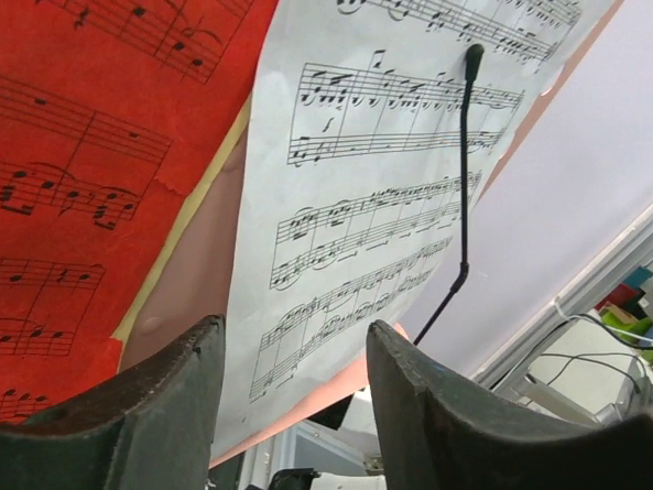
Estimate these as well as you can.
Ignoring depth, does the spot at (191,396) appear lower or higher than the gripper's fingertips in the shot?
Lower
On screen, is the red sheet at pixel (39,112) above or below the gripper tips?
Above
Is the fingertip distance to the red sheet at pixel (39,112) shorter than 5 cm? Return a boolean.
False
